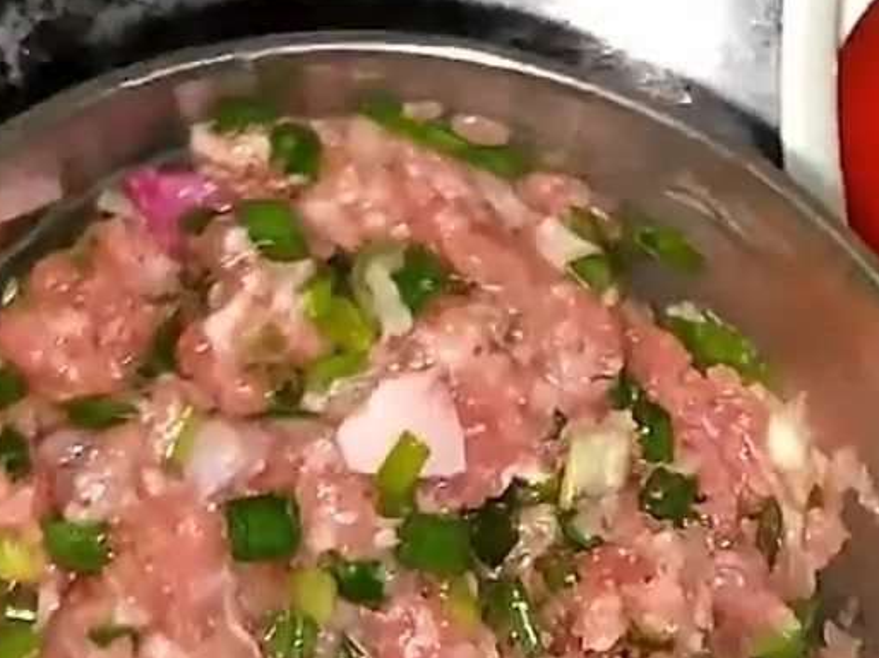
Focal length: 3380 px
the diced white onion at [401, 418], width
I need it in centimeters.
1.4
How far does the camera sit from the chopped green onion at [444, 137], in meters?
0.424
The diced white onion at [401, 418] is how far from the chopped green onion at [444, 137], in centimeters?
4.4
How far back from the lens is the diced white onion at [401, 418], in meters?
0.401
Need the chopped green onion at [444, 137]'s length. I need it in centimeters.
2.3
